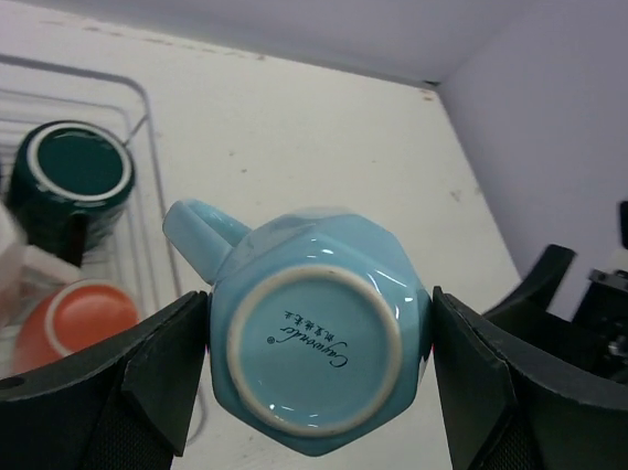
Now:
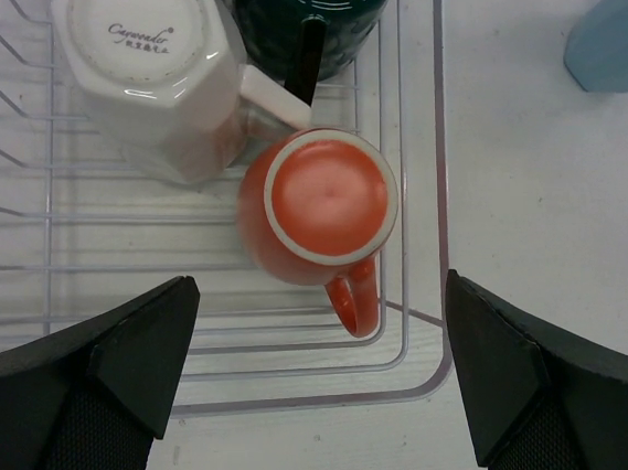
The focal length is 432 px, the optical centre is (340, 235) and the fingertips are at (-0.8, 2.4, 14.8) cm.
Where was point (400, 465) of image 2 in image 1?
out of view
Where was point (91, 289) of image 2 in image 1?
out of view
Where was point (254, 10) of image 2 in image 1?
[29, 208]
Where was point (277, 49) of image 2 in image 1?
[49, 232]
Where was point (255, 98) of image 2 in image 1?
[35, 266]
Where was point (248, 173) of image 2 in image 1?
[25, 324]
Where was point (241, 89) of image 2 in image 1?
[24, 261]
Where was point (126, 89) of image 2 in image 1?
out of view
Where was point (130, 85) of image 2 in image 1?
out of view
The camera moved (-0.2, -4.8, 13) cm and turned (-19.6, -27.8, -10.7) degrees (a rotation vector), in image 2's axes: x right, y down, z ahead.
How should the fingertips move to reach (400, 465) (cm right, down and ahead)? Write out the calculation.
Match in image 1: out of view, so can't triangulate
Depth by eye ≈ 30.8 cm
Right of the camera ≈ 4.3 cm
Down from the camera ≈ 16.6 cm
Offset = (right, down, depth) - fingertips = (4.3, 16.6, 30.8) - (-0.8, 2.4, 14.8) = (5.1, 14.2, 16.0) cm
Between the fingers? no
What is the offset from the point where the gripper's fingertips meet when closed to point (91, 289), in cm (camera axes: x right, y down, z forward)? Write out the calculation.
Match in image 1: out of view, so can't triangulate
Depth by eye ≈ 27.4 cm
Right of the camera ≈ -16.0 cm
Down from the camera ≈ 3.5 cm
Offset = (right, down, depth) - fingertips = (-16.0, 3.5, 27.4) - (-0.8, 2.4, 14.8) = (-15.2, 1.1, 12.6) cm
Between the fingers? no
